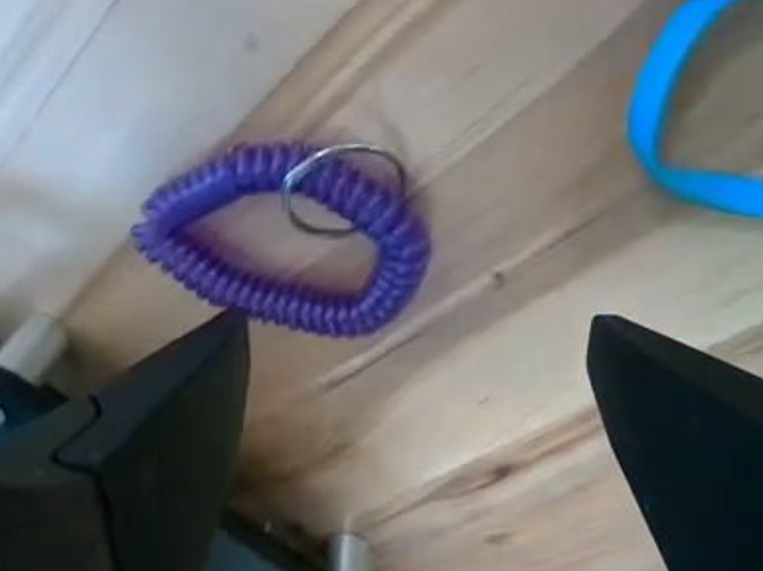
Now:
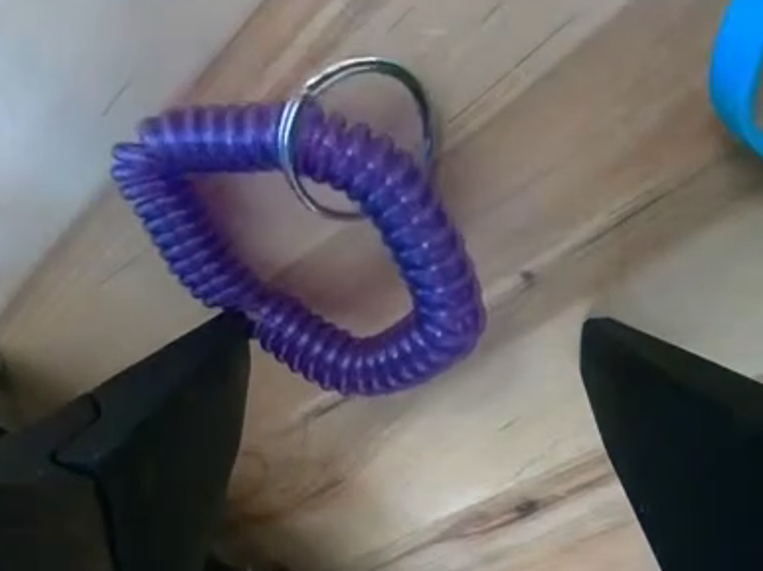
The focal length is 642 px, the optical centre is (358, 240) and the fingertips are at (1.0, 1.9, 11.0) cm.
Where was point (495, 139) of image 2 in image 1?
[469, 170]
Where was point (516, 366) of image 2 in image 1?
[490, 350]
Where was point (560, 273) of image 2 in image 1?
[523, 275]
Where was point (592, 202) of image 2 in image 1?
[545, 219]
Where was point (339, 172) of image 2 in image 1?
[335, 195]
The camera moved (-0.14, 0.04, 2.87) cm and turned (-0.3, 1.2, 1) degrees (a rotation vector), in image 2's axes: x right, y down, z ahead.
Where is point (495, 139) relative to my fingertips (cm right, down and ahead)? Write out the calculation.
Same point in image 1: (469, 170)
Lens distortion: small
Corrected for the turn = (469, 170) rotated by (0.3, -1.2, -1) degrees = (454, 165)
Shift in x = 454 - 495 = -41 px
Pixels from centre = 454 - 358 = 96 px
Depth = (focal length × move right - pixels from centre × move ahead) / shift = (642 × (-0.14) - 96 × 2.87) / (-41) = (-89.88 - 275.52) / (-41) = -365.4 / (-41) = 8.9 cm
Right of the camera = (x - centre x) × depth / focal length = (495 - 358) × 8.9 / 642 = 1.9 cm
Down from the camera = (y - centre y) × depth / focal length = (139 - 240) × 8.9 / 642 = -1.4 cm
Offset = (right, down, depth) - fingertips = (1.9, -1.4, 8.9) - (1.0, 1.9, 11.0) = (0.9, -3.3, -2.1) cm
Between the fingers? no
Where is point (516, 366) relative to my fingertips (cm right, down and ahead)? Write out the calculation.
Same point in image 1: (490, 350)
Lens distortion: small
Corrected for the turn = (490, 350) rotated by (0.3, -1.2, -1) degrees = (478, 344)
Shift in x = 478 - 516 = -38 px
Pixels from centre = 478 - 358 = 120 px
Depth = (focal length × move right - pixels from centre × move ahead) / shift = (642 × (-0.14) - 120 × 2.87) / (-38) = (-89.88 - 344.4) / (-38) = -434.28 / (-38) = 11.4 cm
Right of the camera = (x - centre x) × depth / focal length = (516 - 358) × 11.4 / 642 = 2.8 cm
Down from the camera = (y - centre y) × depth / focal length = (366 - 240) × 11.4 / 642 = 2.2 cm
Offset = (right, down, depth) - fingertips = (2.8, 2.2, 11.4) - (1.0, 1.9, 11.0) = (1.8, 0.3, 0.4) cm
Between the fingers? yes
